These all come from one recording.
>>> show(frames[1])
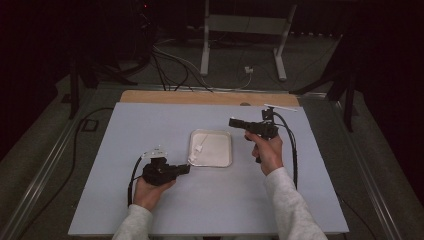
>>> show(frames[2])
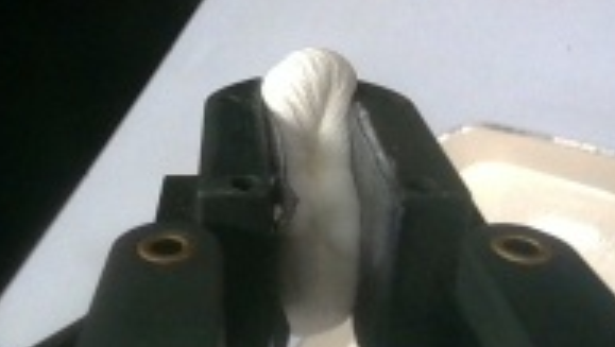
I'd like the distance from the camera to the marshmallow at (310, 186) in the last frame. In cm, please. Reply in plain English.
9.6 cm, roughly.
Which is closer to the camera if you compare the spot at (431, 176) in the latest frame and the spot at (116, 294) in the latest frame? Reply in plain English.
The spot at (116, 294) in the latest frame sits closer.
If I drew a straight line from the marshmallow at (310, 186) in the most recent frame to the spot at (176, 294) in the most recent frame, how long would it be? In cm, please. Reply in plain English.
They're about 3.5 cm apart.
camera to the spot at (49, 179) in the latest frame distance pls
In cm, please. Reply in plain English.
105.6 cm, roughly.
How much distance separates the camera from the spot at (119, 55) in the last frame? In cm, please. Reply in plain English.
The spot at (119, 55) in the last frame sits about 106.5 cm away.
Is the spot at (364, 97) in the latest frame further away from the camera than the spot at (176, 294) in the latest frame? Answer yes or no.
Yes
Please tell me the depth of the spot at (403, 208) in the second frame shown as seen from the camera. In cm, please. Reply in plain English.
Around 8.0 cm.
